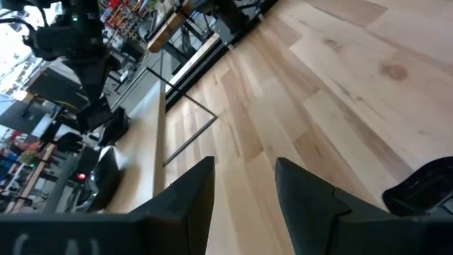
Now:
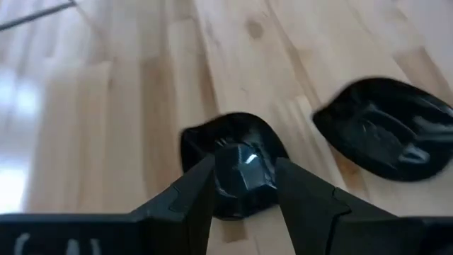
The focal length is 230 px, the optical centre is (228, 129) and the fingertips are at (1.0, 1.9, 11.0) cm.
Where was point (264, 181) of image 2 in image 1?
out of view
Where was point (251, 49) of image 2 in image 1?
[404, 91]
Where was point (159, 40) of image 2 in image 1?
[301, 117]
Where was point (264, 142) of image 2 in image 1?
out of view
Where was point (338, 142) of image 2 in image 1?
out of view
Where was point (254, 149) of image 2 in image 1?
out of view
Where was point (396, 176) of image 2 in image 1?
out of view
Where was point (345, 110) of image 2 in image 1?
out of view
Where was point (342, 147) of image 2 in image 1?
out of view
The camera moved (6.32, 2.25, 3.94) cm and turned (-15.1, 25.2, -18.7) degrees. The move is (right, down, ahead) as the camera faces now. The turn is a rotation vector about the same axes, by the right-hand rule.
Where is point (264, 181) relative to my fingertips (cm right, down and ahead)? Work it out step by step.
Same point in image 1: out of view, so can't triangulate
Estimated depth: about 18.0 cm
Right of the camera = (x - centre x) * depth / focal length = (264 - 228) * 18.0 / 230 = 2.8 cm
Down from the camera = (y - centre y) * depth / focal length = (181 - 129) * 18.0 / 230 = 4.1 cm
Offset = (right, down, depth) - fingertips = (2.8, 4.1, 18.0) - (1.0, 1.9, 11.0) = (1.8, 2.2, 7.0) cm
Between the fingers? no
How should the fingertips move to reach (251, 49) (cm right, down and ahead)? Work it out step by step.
Same point in image 1: (404, 91)
Lens distortion: small
With the camera's turn undone = (404, 91) rotated by (15.1, -25.2, 18.7) degrees = (294, 76)
Disparity in x = 294 - 251 = 43 px
Pixels from centre = 294 - 228 = 66 px
Depth = (focal length * move right - pixels from centre * move ahead) / disparity = (230 * 6.32 - 66 * 3.94) / 43 = (1453.6 - 260.04) / 43 = 1193.56 / 43 = 27.8 cm
Right of the camera = (x - centre x) * depth / focal length = (251 - 228) * 27.8 / 230 = 2.8 cm
Down from the camera = (y - centre y) * depth / focal length = (49 - 129) * 27.8 / 230 = -9.7 cm
Offset = (right, down, depth) - fingertips = (2.8, -9.7, 27.8) - (1.0, 1.9, 11.0) = (1.8, -11.6, 16.8) cm
Between the fingers? no
